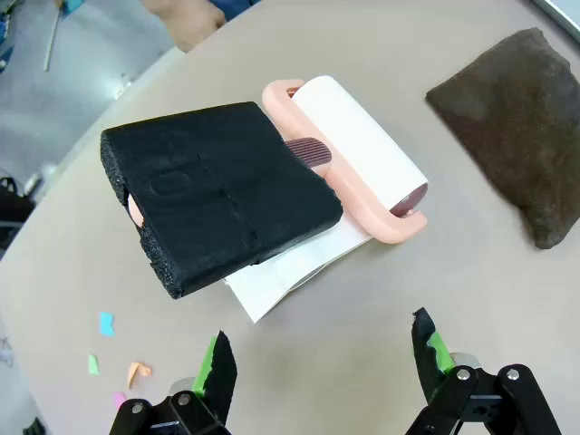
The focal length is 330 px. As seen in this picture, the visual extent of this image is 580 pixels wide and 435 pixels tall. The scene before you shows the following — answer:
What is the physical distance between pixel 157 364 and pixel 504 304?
29.0cm

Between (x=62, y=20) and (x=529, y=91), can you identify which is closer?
(x=529, y=91)

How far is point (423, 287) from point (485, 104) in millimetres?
161

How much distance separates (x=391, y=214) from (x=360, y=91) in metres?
0.13

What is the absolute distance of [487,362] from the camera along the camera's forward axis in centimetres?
20.5

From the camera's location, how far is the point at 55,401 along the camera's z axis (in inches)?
10.53

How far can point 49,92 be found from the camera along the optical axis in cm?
103.4

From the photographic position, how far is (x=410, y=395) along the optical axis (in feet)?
0.70

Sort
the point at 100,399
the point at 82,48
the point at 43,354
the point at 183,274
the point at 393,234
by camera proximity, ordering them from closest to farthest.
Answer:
the point at 183,274 < the point at 393,234 < the point at 100,399 < the point at 43,354 < the point at 82,48

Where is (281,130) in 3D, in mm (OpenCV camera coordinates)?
(-5, -58, 202)

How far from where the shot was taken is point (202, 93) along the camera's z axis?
11.52 inches

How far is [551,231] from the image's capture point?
0.19 metres

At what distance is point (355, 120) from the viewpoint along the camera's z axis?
19.9 centimetres

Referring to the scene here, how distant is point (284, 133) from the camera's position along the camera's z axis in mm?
201

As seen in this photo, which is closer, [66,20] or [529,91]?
[529,91]

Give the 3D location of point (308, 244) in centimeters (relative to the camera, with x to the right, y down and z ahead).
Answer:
(0.9, 1.1, 16.3)

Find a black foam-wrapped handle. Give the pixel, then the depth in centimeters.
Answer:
(218, 194), 13.0 centimeters

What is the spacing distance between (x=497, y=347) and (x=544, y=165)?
0.486 feet

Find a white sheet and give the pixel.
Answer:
(280, 276)
